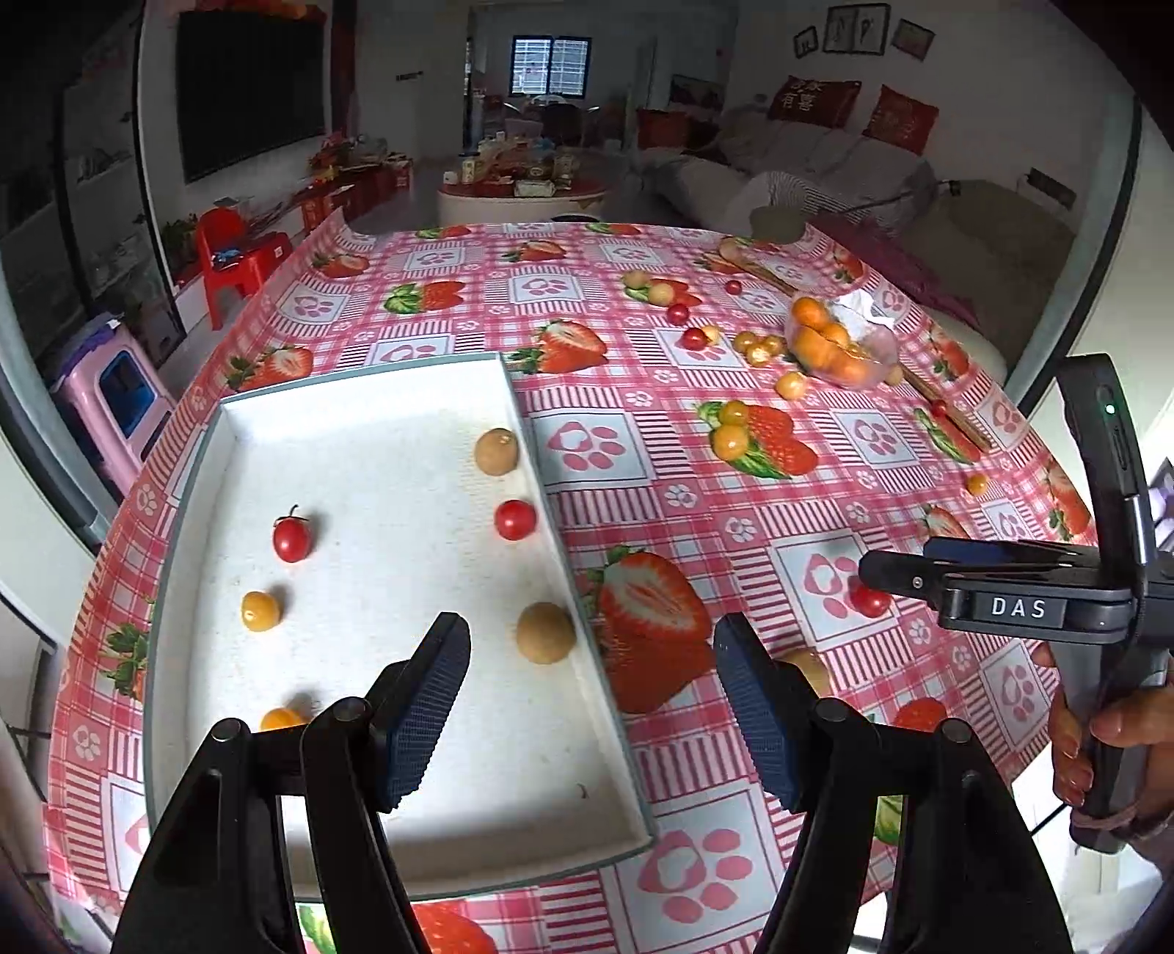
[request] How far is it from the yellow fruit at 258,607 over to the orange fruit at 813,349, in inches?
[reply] About 17.3 inches apart.
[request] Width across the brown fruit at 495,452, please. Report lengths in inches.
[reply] Roughly 1.0 inches.
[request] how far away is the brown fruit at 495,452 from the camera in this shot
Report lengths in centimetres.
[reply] It's roughly 24.3 centimetres from the lens.
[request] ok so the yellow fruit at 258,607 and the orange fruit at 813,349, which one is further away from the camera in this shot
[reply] That's the orange fruit.
